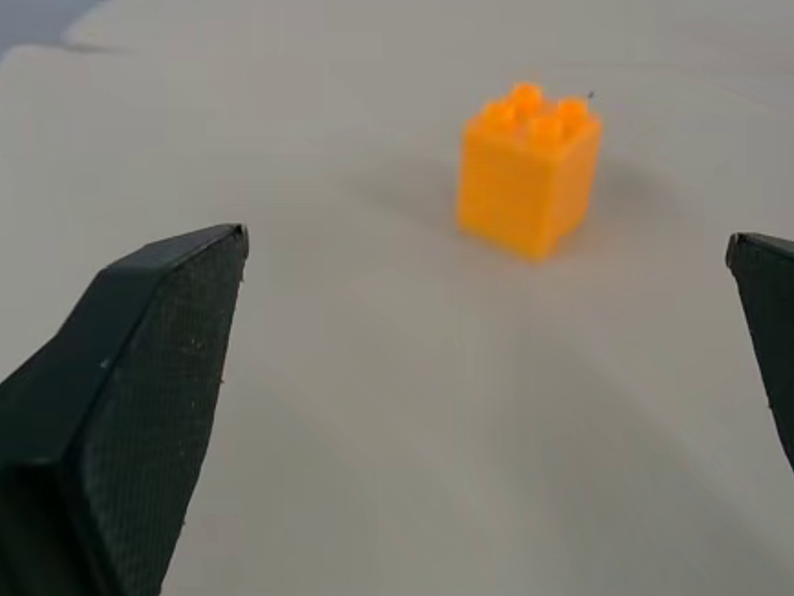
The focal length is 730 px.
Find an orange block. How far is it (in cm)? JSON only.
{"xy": [533, 147], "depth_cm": 21.0}
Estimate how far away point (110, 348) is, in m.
0.063
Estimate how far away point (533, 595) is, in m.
0.128
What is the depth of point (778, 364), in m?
0.089
